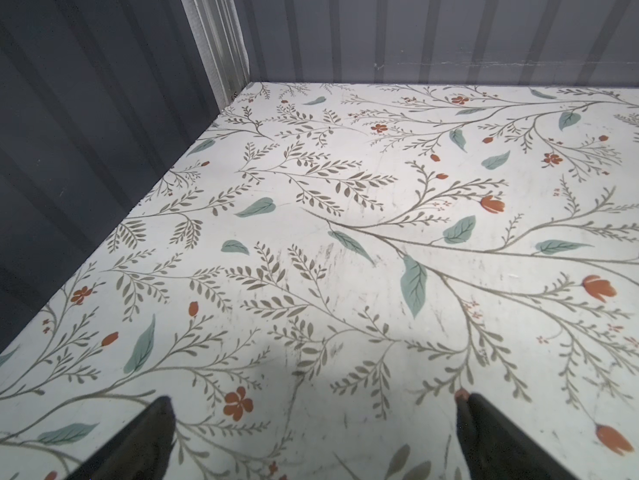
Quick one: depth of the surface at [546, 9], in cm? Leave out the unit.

29.9

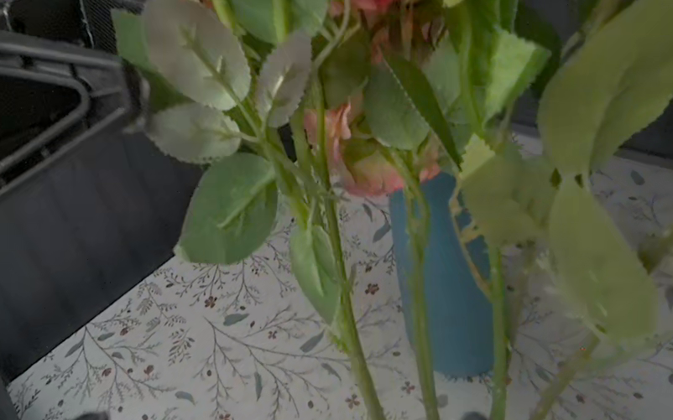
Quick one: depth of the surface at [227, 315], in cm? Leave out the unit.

70.4

